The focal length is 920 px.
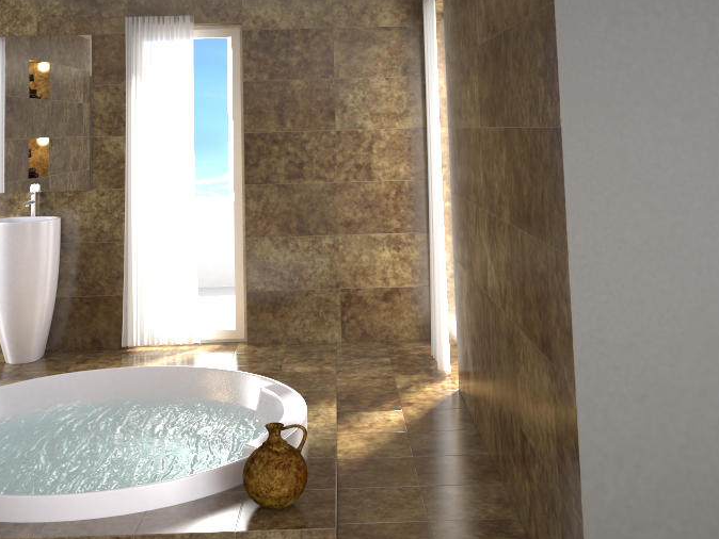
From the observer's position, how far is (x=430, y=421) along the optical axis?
487 cm

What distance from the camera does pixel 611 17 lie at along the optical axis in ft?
8.36

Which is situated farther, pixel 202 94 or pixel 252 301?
pixel 202 94

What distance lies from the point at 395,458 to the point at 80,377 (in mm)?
1781

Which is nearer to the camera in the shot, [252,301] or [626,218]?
[626,218]

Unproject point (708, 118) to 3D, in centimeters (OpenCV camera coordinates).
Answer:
(99, -42, 260)

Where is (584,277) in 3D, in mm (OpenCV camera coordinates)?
(620, 16, 2654)

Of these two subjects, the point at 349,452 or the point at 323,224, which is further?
the point at 323,224

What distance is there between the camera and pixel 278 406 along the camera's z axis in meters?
4.54

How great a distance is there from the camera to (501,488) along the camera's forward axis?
402 cm

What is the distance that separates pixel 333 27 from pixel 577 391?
413 cm

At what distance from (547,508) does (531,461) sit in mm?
230

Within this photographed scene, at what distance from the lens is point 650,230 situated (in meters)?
2.64

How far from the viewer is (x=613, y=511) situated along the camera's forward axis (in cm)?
275

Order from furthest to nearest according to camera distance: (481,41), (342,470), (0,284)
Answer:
(0,284), (342,470), (481,41)

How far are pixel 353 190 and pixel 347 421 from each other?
196cm

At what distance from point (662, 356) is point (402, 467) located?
1813 millimetres

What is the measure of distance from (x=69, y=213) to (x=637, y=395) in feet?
15.3

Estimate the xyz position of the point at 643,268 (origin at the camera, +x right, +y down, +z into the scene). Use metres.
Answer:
(0.79, -0.01, 2.65)

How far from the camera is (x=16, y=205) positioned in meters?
6.38

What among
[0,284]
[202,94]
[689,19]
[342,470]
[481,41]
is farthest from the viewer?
[202,94]

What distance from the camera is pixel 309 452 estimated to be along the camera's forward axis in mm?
4104

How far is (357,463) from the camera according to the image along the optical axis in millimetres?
4328
